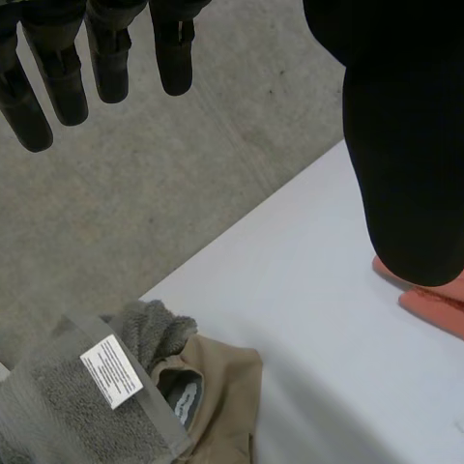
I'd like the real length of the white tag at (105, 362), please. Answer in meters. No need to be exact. 0.04 meters
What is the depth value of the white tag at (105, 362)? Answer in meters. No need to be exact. 0.27 meters
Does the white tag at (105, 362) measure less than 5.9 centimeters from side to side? yes
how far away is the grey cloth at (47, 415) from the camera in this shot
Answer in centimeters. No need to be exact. 26 centimeters
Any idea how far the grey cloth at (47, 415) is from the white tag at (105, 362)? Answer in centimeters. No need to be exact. 5 centimeters
